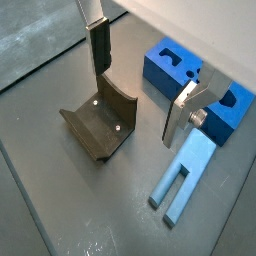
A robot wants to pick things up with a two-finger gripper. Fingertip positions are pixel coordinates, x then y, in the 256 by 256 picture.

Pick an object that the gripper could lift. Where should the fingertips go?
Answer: [[167, 156], [201, 191]]

